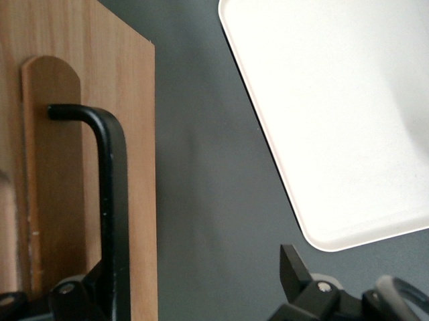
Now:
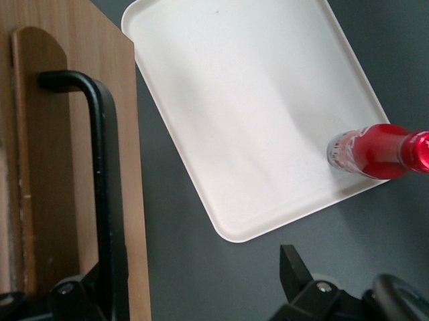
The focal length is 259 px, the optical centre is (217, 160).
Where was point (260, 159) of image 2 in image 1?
[361, 167]
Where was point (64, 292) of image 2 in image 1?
on the gripper
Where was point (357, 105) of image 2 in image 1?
out of view
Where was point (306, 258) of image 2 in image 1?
[401, 276]
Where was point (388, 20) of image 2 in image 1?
out of view
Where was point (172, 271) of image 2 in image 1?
[250, 272]
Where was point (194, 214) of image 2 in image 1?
[280, 217]
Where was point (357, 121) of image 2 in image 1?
out of view
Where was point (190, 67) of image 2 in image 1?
[291, 60]
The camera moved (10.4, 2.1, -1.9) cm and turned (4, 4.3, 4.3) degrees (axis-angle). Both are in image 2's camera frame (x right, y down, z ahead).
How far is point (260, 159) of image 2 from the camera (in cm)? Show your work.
In image 1: (361, 167)
Lens distortion: small
Without the rotation = (361, 167) rotated by (-4, -4.3, -4.3) degrees = (338, 175)
Shift in x = 338 - 260 = 78 px
Pixels from centre = 338 - 217 = 121 px
Depth = (focal length * move right - pixels from centre * move ahead) / shift = (259 * 10.4 - 121 * (-1.9)) / 78 = (2693.6 - (-229.9)) / 78 = 2923.5 / 78 = 37.5 cm
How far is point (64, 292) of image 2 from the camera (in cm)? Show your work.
In image 1: it moves with the camera, so can't triangulate
Estimated depth ≈ 9.3 cm
